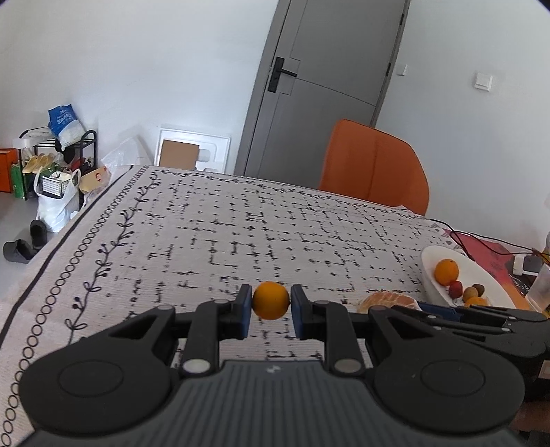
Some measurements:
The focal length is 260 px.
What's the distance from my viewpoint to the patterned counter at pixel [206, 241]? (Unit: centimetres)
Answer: About 28.0 cm
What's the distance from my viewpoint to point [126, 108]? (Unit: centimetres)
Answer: About 134.1 cm
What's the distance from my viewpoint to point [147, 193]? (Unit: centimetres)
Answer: About 34.0 cm
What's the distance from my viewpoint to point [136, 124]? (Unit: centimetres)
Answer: About 141.0 cm
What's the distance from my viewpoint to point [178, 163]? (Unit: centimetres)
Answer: About 152.7 cm
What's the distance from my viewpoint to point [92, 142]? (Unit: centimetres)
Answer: About 135.1 cm
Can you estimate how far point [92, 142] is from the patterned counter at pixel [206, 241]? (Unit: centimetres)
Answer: About 166.2 cm
